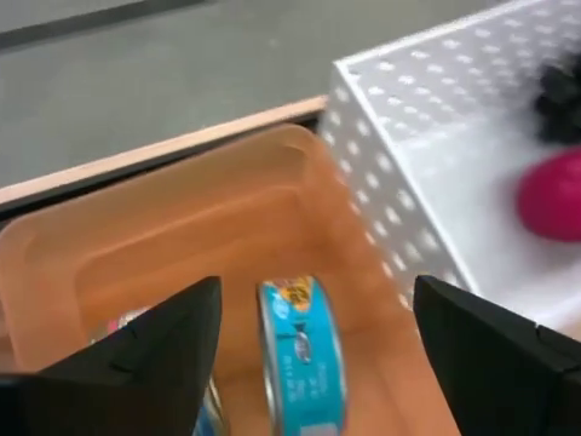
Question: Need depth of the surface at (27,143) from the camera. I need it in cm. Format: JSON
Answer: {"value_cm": 116.9}

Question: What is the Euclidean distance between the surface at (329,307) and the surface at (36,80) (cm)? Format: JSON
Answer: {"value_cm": 142.7}

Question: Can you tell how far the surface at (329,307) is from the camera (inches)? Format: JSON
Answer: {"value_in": 7.4}

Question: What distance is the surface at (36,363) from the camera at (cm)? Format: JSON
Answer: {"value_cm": 19.8}

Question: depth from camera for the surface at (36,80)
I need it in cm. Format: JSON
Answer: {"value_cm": 124.1}

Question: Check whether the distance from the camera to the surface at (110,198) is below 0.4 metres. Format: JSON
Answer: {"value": true}

